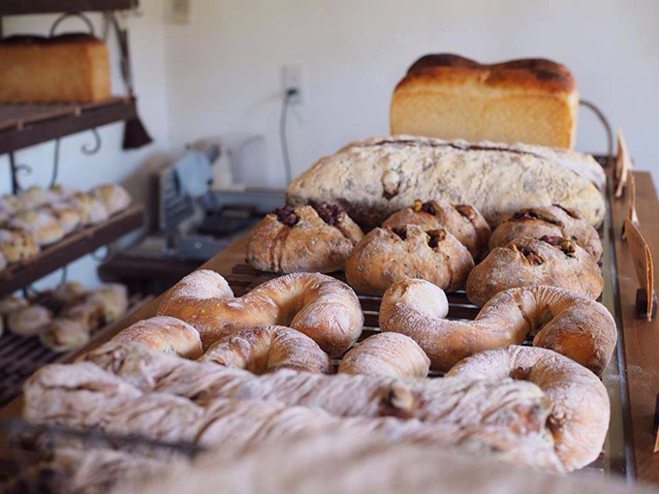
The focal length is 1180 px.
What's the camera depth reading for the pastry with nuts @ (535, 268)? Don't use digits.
One hundred five centimetres.
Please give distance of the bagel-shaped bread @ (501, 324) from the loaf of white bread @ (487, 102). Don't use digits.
Sixty-one centimetres.
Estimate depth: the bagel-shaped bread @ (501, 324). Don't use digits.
Ninety-five centimetres.
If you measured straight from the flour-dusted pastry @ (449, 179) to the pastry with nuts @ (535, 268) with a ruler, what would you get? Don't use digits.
Twenty-three centimetres.
